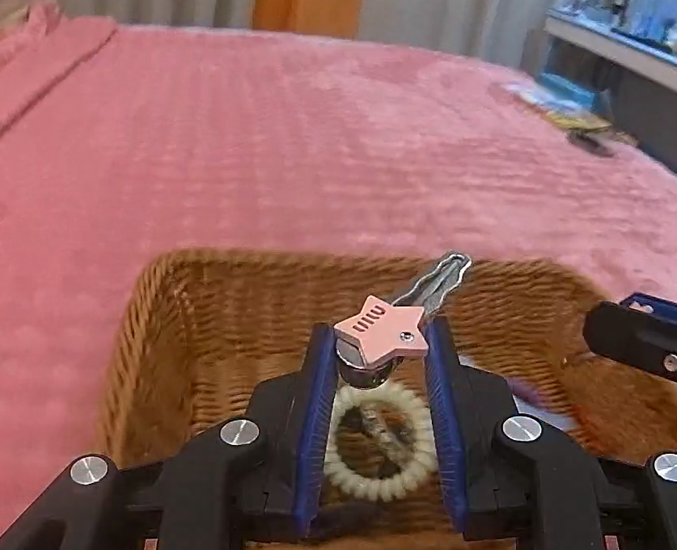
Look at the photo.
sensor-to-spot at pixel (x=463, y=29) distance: 185.9 cm
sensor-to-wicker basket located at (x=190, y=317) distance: 28.3 cm
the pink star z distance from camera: 12.4 cm
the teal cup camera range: Can't see any teal cup
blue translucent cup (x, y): Can't see any blue translucent cup
